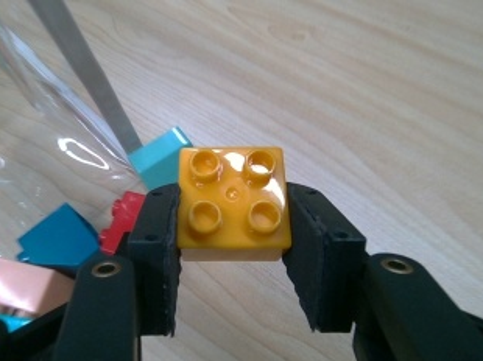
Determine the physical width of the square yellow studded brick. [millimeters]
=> 29 millimeters
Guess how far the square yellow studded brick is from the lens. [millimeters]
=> 94 millimeters
